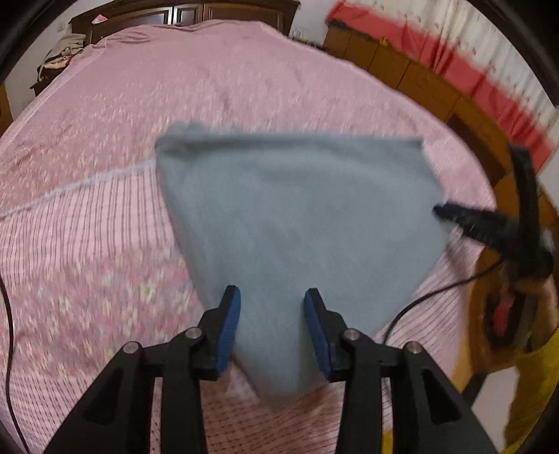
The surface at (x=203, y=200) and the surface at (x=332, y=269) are 9.8 centimeters apart.
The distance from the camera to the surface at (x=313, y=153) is 18.4 centimeters.
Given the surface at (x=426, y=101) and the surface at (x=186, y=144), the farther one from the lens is the surface at (x=426, y=101).
